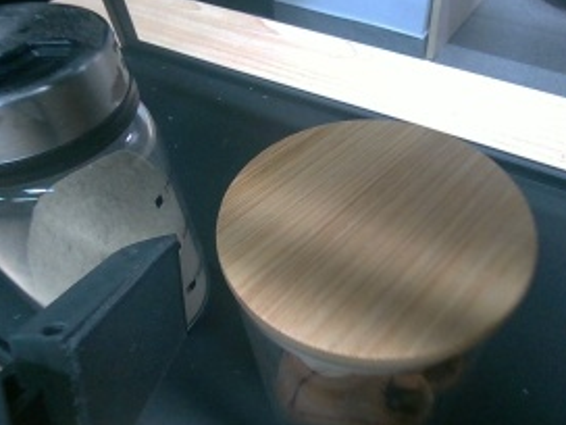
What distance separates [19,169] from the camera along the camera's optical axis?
0.107 meters

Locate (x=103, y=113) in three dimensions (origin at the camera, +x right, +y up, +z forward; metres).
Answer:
(-0.042, 0.023, 0.112)

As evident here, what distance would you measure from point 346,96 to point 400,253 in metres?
0.215

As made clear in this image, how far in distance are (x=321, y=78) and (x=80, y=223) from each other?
0.693 ft

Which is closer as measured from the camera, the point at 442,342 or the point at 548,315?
the point at 442,342

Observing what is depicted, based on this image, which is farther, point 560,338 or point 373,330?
point 560,338

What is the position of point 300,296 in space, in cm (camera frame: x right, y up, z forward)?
(0.3, -1.5, 7.9)

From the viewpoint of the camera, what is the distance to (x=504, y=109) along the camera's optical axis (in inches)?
10.34

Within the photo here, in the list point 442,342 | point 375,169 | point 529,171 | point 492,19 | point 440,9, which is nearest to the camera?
point 442,342

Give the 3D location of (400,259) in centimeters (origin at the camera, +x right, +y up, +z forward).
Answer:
(2.2, -0.9, 8.2)

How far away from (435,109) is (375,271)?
8.48 inches

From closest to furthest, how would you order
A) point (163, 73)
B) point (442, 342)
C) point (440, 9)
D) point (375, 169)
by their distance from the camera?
point (442, 342) < point (375, 169) < point (163, 73) < point (440, 9)

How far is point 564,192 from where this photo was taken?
19.7 centimetres

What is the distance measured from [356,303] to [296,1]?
72.01 inches

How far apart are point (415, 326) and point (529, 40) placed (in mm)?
1947

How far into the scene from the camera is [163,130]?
0.855ft

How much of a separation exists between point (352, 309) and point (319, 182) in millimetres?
32

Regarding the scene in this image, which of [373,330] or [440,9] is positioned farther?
[440,9]

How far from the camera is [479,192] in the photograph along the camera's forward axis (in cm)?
9.1

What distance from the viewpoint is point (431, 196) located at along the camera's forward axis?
0.091 meters

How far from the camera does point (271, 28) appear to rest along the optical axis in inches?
13.76

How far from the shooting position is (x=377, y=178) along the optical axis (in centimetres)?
9.7

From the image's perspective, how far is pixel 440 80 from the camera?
28.8 centimetres
